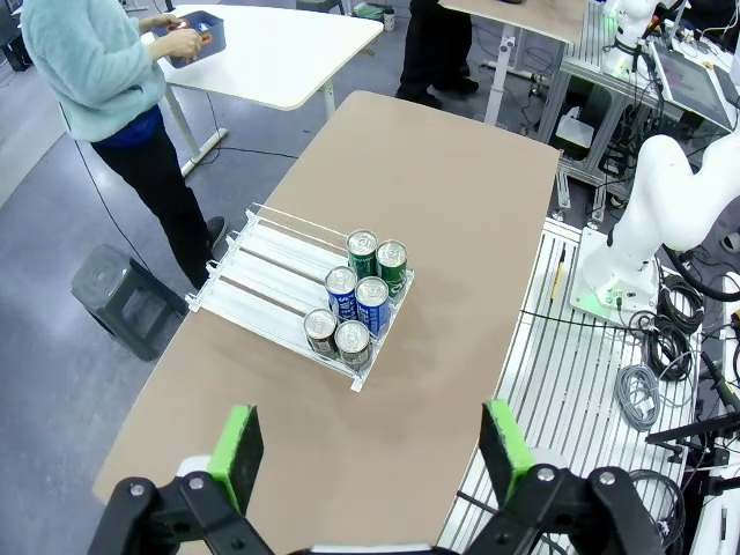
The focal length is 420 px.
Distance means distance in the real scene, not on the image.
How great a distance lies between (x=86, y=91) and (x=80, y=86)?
2.3 centimetres

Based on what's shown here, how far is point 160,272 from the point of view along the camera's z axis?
1.89 meters

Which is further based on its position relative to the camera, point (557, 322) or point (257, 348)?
point (557, 322)

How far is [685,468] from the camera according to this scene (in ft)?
2.33

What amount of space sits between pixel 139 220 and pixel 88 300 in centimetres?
84.9

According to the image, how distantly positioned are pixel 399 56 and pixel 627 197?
187.0 cm

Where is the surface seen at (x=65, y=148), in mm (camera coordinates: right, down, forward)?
(-2334, -1002, 2440)

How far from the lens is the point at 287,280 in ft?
2.64

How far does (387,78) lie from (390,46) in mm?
439

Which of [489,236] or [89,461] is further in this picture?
[89,461]

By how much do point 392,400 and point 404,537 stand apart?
236 millimetres

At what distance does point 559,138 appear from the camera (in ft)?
6.46

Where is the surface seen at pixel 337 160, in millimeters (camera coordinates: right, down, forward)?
(-83, -286, 960)

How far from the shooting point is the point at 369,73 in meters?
2.64

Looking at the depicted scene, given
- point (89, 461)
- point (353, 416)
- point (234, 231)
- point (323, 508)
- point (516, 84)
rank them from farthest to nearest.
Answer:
point (516, 84), point (234, 231), point (89, 461), point (353, 416), point (323, 508)

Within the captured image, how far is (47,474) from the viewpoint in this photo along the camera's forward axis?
1341 millimetres

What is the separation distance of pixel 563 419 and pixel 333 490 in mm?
502

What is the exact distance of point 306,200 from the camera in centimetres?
90.2

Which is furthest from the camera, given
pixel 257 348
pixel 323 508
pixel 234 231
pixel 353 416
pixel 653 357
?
pixel 234 231

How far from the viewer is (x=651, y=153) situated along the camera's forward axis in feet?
2.17

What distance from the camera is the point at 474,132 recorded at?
1009 millimetres

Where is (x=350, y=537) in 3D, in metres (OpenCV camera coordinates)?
(-0.034, 0.414, 0.583)

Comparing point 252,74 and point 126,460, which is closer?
point 126,460
